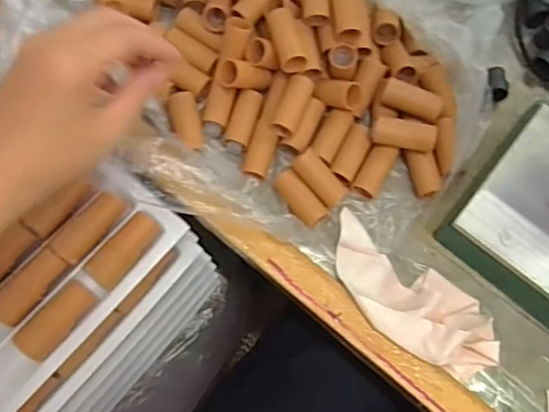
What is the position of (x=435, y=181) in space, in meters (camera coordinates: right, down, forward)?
(0.125, -0.019, 0.446)

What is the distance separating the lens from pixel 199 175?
0.403 metres

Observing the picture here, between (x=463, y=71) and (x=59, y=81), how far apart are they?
0.933 ft

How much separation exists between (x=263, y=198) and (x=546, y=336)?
0.777ft

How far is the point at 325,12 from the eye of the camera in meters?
0.445

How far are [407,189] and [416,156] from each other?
0.027 metres

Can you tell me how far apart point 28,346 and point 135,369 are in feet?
0.809

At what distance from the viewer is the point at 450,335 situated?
0.386m

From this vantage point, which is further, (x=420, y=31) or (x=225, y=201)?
(x=420, y=31)

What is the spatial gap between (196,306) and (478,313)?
1.060 feet

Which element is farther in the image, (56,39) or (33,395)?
(33,395)

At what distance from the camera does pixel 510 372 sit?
421 millimetres

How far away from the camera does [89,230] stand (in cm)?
42.7

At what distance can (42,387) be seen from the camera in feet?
1.356

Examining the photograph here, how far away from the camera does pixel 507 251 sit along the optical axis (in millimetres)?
395

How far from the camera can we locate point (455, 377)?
413 mm

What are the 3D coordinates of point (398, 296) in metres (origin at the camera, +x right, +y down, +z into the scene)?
(0.093, 0.068, 0.432)

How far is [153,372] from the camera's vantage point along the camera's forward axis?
632 millimetres

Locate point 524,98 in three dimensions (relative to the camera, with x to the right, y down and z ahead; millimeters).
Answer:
(213, -92, 488)

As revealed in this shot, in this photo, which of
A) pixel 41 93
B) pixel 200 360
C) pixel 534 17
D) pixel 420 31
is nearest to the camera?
pixel 41 93

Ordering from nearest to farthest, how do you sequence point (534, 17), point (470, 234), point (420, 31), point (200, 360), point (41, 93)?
point (41, 93), point (470, 234), point (420, 31), point (534, 17), point (200, 360)
